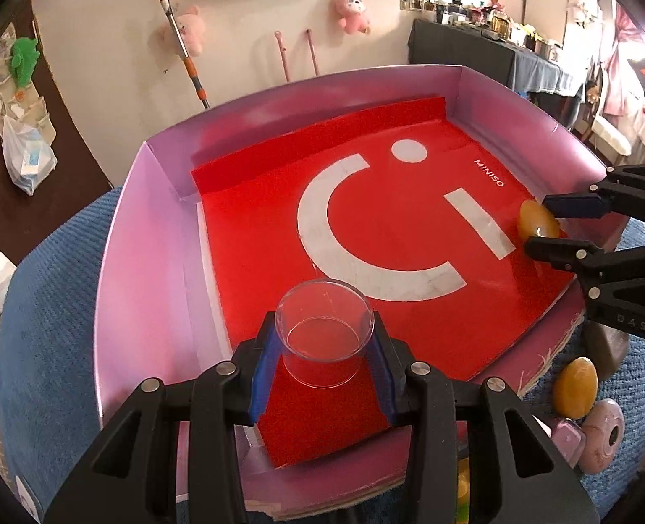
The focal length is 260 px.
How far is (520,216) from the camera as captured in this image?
0.451 feet

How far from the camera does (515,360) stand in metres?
0.107

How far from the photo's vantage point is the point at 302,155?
0.203 meters

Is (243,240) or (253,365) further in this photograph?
(243,240)

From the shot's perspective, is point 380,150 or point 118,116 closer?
point 380,150

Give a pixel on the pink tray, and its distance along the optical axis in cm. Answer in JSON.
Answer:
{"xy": [156, 220], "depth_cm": 14.2}

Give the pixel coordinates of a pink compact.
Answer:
(604, 435)

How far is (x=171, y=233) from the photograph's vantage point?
15.9 centimetres

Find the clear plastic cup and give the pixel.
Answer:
[324, 328]

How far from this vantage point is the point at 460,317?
0.126m

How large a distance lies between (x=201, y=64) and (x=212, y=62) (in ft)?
0.169

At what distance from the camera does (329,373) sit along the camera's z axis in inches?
3.89

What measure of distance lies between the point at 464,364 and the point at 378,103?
214 millimetres

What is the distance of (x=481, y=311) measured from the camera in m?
0.126

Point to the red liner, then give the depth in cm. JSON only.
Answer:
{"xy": [256, 220], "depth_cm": 17.7}

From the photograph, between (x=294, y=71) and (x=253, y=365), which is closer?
(x=253, y=365)

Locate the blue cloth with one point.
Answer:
(50, 299)

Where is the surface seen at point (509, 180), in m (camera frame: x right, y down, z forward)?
(0.165, -0.070, 0.175)

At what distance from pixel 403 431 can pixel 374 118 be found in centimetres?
23.2

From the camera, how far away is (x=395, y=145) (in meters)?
0.207

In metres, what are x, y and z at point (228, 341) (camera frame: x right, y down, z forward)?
(-0.052, 0.045, 0.132)

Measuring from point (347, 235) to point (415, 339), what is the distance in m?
0.076
